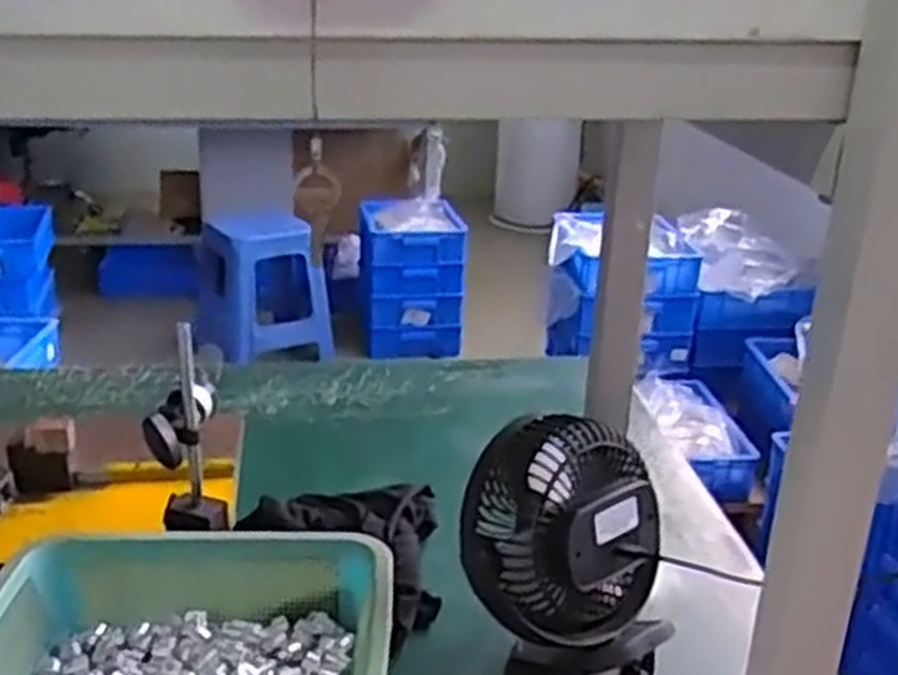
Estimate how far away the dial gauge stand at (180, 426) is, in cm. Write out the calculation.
Opposite edges: (179, 321), (203, 530)
Real size ≈ 16.9 cm
Size in the image = √((203 − 179)² + (530 − 321)²) = 210 px
Focal length ≈ 990 px
Depth = focal length × real size / size in the image = 990 × 16.9 / 210 = 79.7 cm
